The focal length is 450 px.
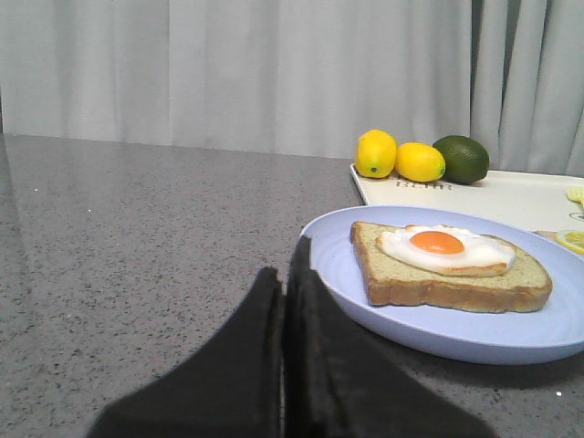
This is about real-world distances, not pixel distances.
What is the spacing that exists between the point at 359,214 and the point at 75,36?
0.570m

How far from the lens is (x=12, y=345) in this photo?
257 millimetres

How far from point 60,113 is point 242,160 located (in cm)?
32.1

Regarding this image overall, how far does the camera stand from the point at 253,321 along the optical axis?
9.0 cm

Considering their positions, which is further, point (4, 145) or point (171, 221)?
point (4, 145)

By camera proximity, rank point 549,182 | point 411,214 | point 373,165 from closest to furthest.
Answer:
1. point 411,214
2. point 373,165
3. point 549,182

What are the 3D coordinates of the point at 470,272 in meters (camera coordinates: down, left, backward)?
(0.052, -0.126, -0.319)

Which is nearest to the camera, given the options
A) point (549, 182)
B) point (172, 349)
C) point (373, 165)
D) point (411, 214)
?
point (172, 349)

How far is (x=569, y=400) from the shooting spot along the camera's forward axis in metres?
0.243

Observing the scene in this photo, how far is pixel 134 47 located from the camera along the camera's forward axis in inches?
28.32

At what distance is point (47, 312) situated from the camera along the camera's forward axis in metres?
0.289

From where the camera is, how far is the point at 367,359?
76mm

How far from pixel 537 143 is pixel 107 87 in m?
0.736

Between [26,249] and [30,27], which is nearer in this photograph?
[26,249]

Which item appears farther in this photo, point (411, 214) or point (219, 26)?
point (219, 26)

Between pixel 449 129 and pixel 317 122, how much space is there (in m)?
0.227

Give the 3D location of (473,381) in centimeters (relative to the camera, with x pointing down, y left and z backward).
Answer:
(10.2, -10.1, -25.2)

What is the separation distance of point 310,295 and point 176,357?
0.182 m

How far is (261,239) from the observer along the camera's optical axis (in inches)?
16.67

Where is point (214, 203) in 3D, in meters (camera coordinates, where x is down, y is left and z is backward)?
(0.005, 0.090, -0.514)

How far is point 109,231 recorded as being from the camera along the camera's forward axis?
0.419m

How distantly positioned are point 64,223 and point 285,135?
16.61 inches

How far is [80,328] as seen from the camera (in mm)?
277
